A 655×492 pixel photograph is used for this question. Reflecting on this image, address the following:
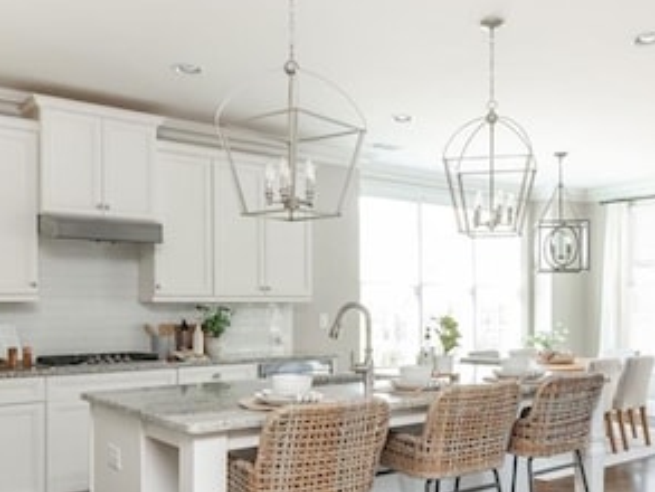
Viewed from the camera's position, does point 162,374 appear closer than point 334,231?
Yes

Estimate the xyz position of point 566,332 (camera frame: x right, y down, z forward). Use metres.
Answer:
(2.72, 0.98, 8.34)

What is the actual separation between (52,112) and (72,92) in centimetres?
31

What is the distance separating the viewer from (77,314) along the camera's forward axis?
17.4 ft

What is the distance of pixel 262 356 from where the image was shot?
5.77 metres

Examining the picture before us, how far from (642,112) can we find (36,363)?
4.57 meters

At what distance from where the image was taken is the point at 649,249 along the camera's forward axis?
27.5ft

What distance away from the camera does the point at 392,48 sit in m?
4.21

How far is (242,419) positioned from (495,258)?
6237mm

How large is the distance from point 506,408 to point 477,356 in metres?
2.84

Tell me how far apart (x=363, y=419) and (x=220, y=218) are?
3.26 meters

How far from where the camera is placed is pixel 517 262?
8557mm

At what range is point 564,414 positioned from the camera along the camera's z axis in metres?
3.38

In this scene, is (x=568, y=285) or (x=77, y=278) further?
(x=568, y=285)

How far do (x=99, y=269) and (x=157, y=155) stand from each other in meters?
0.91

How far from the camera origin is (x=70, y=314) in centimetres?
529

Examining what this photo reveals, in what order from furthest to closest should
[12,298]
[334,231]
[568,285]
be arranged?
1. [568,285]
2. [334,231]
3. [12,298]

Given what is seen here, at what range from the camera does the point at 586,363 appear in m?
6.09

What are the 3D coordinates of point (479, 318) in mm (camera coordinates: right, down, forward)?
(1674, 806, 8123)

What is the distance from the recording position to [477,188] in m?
8.14

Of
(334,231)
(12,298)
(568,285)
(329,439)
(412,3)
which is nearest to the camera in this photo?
(329,439)

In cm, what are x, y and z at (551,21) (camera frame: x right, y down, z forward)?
(112, -111, 378)

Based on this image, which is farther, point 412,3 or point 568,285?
point 568,285
